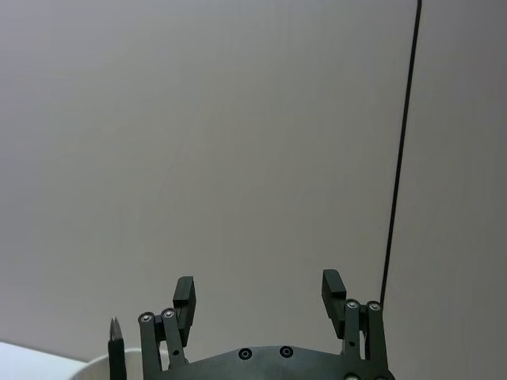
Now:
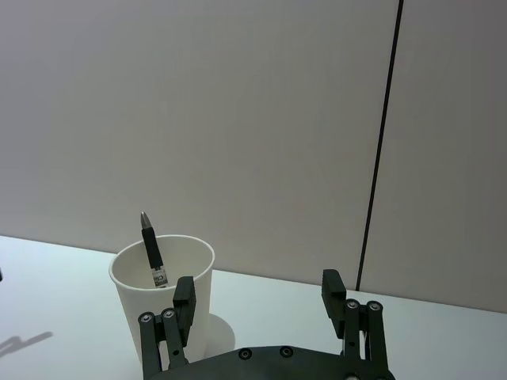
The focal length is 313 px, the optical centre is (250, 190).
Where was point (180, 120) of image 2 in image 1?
[175, 208]
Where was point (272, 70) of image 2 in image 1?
[279, 166]
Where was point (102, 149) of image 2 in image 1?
[85, 231]
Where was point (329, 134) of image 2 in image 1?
[338, 237]
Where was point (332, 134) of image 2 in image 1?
[340, 237]
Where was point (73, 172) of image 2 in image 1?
[46, 253]
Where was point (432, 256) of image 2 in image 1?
out of view
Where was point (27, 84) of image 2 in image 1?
[20, 156]
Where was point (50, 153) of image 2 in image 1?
[25, 230]
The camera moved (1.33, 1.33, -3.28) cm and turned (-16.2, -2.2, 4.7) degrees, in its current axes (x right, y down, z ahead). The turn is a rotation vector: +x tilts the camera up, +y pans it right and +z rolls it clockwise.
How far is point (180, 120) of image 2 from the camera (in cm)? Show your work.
Match in image 1: (175, 208)
Lens distortion: small
Without the rotation = (175, 208) rotated by (16.2, 2.2, -4.7) degrees = (184, 124)
Shift in x = 184 - 180 = 4 px, too small to triangulate
Depth ≈ 38.8 cm
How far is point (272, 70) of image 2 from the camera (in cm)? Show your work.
Match in image 1: (279, 166)
Lens distortion: small
Without the rotation = (279, 166) rotated by (16.2, 2.2, -4.7) degrees = (288, 69)
Shift in x = 288 - 272 = 16 px
Pixels from centre = 288 - 250 = 38 px
Depth = (focal length * move right - pixels from centre * move ahead) / shift = (313 * 1.33 - 38 * (-3.28)) / 16 = (416.29 - (-124.64)) / 16 = 540.93 / 16 = 33.8 cm
